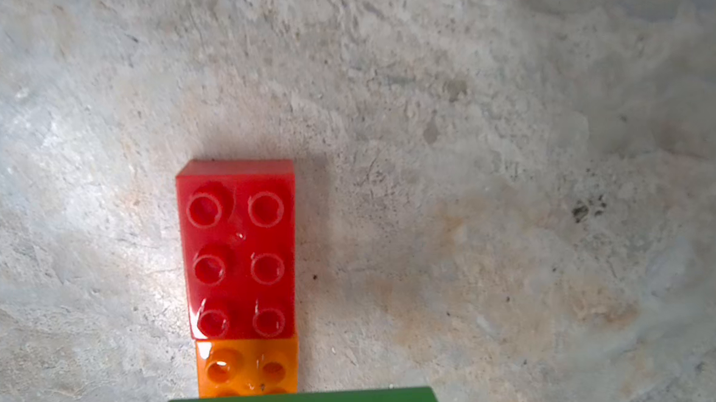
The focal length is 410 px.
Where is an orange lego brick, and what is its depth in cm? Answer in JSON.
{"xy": [239, 366], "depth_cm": 12.4}
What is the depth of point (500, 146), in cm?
13.4
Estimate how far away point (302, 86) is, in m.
0.125
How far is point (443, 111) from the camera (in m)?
0.129
